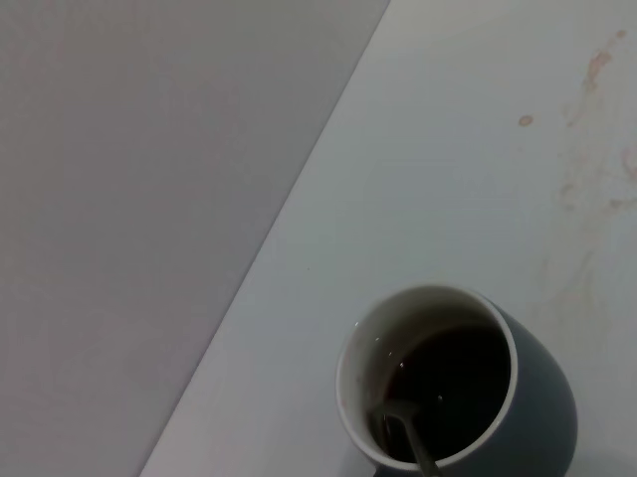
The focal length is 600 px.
distance camera the spot at pixel <148, 28>
Roughly is fine.
approximately 38 cm
Compute the norm of the vector from the spot at pixel <574, 174> to the spot at pixel <285, 75>. Roughly is fine.
approximately 23 cm
Distance from camera to the spot at pixel <423, 19> minus distance to the spot at pixel <167, 363>: what is it? Roughly is fine.
approximately 9 cm
dist the spot at pixel <167, 363> to the spot at pixel <207, 185>? Roughly is fine.
approximately 13 cm
Compare the depth of the spot at pixel <574, 174> and the spot at pixel <285, 75>; which is closer to the camera?
the spot at pixel <574, 174>
